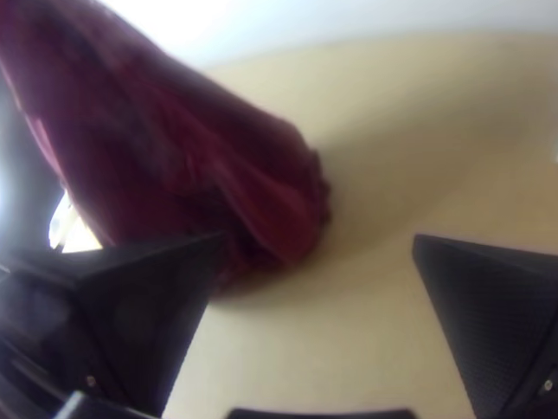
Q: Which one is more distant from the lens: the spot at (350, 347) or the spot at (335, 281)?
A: spot at (335, 281)
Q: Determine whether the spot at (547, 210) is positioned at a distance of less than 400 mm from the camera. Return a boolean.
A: true
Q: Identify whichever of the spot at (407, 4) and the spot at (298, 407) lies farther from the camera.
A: spot at (407, 4)
